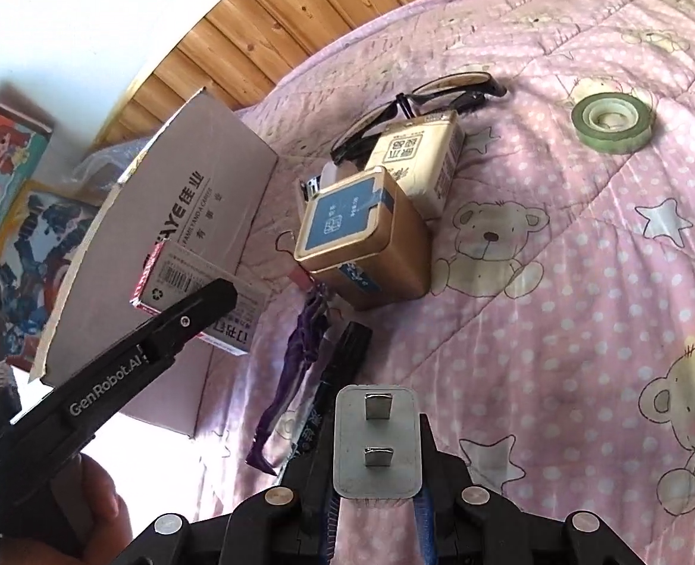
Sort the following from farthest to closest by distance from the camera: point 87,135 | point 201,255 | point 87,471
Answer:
1. point 87,135
2. point 201,255
3. point 87,471

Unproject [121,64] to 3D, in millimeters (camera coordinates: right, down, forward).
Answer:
(-478, -477, 566)

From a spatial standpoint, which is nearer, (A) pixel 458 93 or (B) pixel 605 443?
(B) pixel 605 443

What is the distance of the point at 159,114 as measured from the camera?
0.68 m

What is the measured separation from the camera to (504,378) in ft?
0.43

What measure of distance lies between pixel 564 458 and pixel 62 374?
268 mm

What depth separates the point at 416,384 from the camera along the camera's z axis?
0.15m

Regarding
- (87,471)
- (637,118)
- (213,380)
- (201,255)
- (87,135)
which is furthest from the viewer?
(87,135)

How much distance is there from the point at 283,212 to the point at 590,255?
247 mm

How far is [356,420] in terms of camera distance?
0.09 metres

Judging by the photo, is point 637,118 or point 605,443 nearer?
point 605,443

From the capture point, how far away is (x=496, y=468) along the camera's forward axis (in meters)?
0.11

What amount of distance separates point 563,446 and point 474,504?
0.06 m

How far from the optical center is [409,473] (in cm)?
8.0

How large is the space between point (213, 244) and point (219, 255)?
0.01 metres

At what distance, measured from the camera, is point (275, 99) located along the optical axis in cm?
55.7

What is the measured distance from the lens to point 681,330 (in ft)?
0.31

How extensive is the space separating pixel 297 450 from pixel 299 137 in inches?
13.23

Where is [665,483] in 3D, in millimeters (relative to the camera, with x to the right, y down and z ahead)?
(105, 62, 73)

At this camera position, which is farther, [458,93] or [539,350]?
[458,93]

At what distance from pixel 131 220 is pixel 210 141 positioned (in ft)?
0.39

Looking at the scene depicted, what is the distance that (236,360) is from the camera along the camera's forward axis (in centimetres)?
24.8

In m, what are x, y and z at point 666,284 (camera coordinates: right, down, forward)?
(0.126, -0.004, 0.105)
